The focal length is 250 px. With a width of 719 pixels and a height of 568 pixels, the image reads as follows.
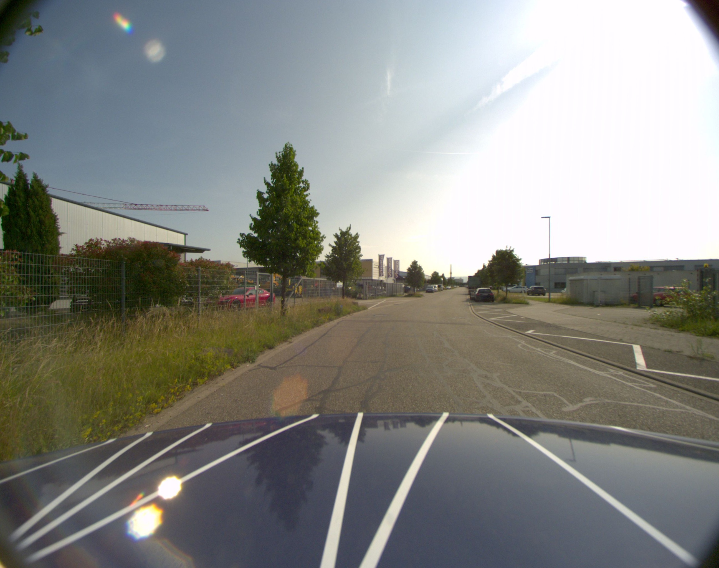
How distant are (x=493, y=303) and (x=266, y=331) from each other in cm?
2336

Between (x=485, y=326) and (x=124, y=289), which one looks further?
(x=485, y=326)

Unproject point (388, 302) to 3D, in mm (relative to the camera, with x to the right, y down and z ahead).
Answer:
(2926, 1616, 26836)

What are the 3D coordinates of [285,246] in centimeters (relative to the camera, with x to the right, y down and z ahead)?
(-248, -133, 823)

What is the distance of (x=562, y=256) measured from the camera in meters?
64.6

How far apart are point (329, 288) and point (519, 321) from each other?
13365mm

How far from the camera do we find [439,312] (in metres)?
16.5

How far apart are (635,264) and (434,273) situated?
4364 cm

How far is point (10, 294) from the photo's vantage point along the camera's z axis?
488 centimetres

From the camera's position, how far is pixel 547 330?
940 centimetres

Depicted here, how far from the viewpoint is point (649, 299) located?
55.6 feet

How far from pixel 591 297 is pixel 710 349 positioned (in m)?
16.4

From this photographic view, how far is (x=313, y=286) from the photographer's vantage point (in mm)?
18232

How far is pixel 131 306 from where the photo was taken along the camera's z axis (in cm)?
706

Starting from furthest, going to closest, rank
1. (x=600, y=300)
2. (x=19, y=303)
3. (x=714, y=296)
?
(x=600, y=300) → (x=714, y=296) → (x=19, y=303)

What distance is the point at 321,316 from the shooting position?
35.9 feet

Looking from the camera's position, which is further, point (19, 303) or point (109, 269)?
point (109, 269)

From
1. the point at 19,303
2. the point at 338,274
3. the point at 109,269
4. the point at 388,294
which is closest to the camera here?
the point at 19,303

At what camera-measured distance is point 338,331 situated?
31.0ft

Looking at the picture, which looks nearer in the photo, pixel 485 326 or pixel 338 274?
pixel 485 326

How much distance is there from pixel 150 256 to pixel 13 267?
7.83 ft

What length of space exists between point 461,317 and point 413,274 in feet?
86.9

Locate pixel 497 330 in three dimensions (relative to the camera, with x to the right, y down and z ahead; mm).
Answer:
(5430, 1723, 10047)
